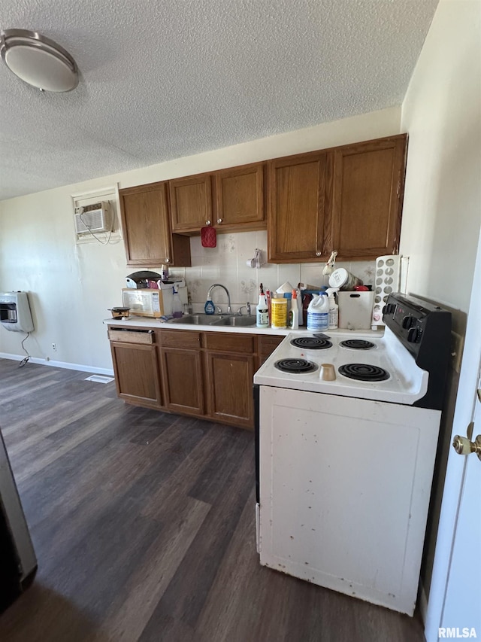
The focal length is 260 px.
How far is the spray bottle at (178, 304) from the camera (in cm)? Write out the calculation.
Endpoints: (176, 286), (177, 318)
True span: about 32.2 cm
Span in pixels = sqrt((177 - 176)^2 + (318 - 286)^2) = 32 px
Depth = focal length * true span / span in pixels = 260 * 32.2 / 32 = 261.6 cm
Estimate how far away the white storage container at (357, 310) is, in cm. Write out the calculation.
Endpoints: (355, 291), (355, 330)
True span: about 27.2 cm
Span in pixels = 330 - 291 = 39 px
Depth = focal length * true span / span in pixels = 260 * 27.2 / 39 = 181.3 cm
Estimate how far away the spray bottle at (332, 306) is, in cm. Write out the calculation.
Endpoints: (331, 288), (334, 329)
True span: about 29.4 cm
Span in pixels = sqrt((334 - 331)^2 + (329 - 288)^2) = 41 px
Depth = focal length * true span / span in pixels = 260 * 29.4 / 41 = 186.4 cm
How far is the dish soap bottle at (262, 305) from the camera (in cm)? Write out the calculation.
Endpoints: (262, 283), (261, 327)
True span: about 34.3 cm
Span in pixels = sqrt((262 - 261)^2 + (327 - 283)^2) = 44 px
Depth = focal length * true span / span in pixels = 260 * 34.3 / 44 = 202.7 cm
